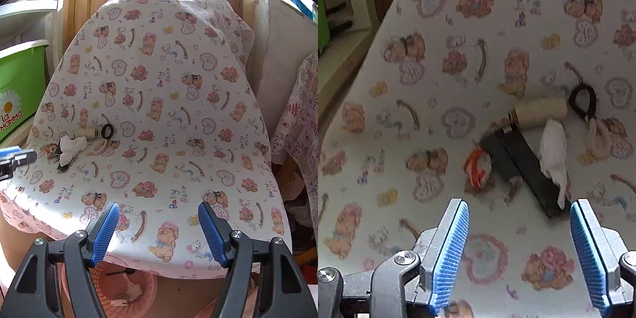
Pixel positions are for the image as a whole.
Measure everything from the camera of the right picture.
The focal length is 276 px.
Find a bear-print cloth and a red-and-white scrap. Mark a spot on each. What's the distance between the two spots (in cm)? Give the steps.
Bear-print cloth: at (610, 50), depth ≈ 25.7 cm
Red-and-white scrap: at (477, 169), depth ≈ 19.9 cm
Difference in the image plane ≈ 16.4 cm
Depth difference = 25.7 − 19.9 = 5.8 cm
Total distance = √(difference in the image plane² + depth difference²) = √(16.4² + 5.8²) = 17.4 cm
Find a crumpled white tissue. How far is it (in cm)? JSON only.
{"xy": [554, 152], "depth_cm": 19.1}
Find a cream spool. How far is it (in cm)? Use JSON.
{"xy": [540, 112], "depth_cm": 24.5}
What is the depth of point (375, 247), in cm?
16.7
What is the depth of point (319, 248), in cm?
15.9
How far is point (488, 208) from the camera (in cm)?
19.6
